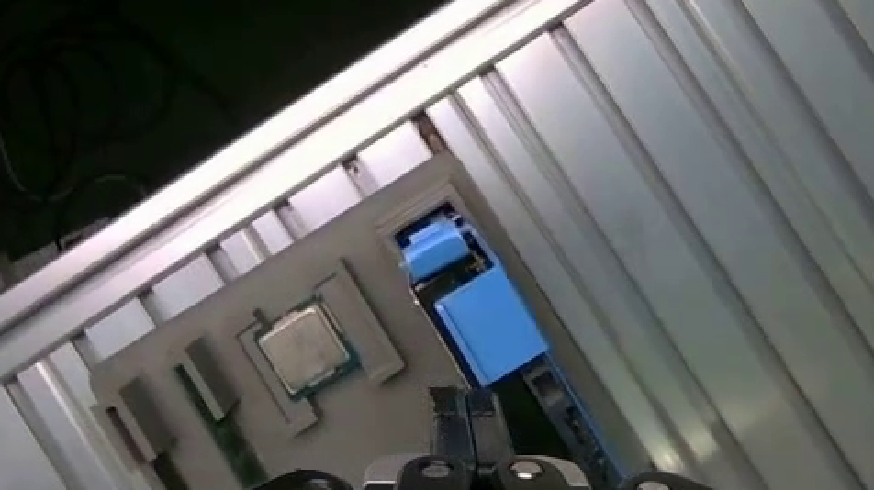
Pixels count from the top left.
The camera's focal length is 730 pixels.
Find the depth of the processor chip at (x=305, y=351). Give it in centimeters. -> About 33 cm from the camera.
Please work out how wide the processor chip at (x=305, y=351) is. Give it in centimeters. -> Roughly 3 cm.
